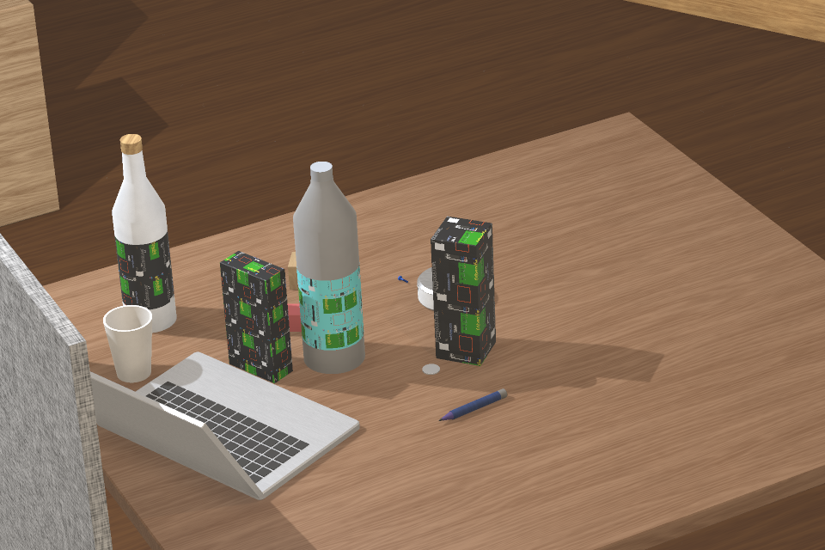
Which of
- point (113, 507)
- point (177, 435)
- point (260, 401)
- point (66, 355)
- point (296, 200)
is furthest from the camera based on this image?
point (296, 200)

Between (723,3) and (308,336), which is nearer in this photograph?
(308,336)

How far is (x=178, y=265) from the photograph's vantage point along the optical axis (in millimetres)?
4060

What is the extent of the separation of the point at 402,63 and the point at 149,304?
256.4 centimetres

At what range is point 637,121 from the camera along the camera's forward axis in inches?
172.59

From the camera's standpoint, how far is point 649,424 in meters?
3.65

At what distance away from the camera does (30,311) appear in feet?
9.79

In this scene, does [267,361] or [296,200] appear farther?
[296,200]

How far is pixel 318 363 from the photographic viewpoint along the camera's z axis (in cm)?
378.5

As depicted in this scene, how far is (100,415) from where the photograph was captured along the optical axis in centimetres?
364.8

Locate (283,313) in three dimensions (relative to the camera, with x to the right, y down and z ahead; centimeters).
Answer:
(-18.0, 5.3, 373.7)

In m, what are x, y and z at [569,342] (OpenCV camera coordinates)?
(0.224, 0.096, 3.831)

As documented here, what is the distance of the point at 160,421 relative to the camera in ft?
11.42

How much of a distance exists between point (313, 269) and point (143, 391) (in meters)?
0.30

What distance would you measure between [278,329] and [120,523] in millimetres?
1219

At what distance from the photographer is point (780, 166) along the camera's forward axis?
585.7 centimetres

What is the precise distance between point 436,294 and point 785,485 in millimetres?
567
